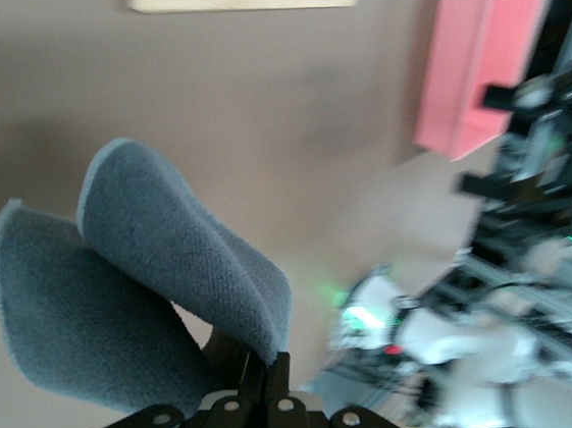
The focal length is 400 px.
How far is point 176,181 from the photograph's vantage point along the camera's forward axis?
169mm

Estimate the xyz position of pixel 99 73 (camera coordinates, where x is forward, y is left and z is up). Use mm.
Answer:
(407, 190, 143)

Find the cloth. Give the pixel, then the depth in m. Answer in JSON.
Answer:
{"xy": [136, 287], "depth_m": 0.165}

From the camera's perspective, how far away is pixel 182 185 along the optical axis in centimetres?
17.1

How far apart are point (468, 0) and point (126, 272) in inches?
32.18

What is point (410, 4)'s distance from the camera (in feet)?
2.326

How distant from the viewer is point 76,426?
0.565 metres

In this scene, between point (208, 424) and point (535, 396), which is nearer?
point (208, 424)

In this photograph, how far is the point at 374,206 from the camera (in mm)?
919

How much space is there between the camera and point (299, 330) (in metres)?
0.906

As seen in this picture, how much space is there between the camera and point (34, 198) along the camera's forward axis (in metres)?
0.417

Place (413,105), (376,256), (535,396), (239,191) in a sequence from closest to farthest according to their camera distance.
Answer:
(239,191), (535,396), (413,105), (376,256)

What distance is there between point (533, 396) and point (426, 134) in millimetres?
575

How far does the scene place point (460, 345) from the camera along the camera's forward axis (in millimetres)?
866

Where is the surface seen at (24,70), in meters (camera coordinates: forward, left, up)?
(0.370, 0.241, 0.132)

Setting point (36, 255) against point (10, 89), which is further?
point (10, 89)

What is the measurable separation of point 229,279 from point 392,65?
70.2cm
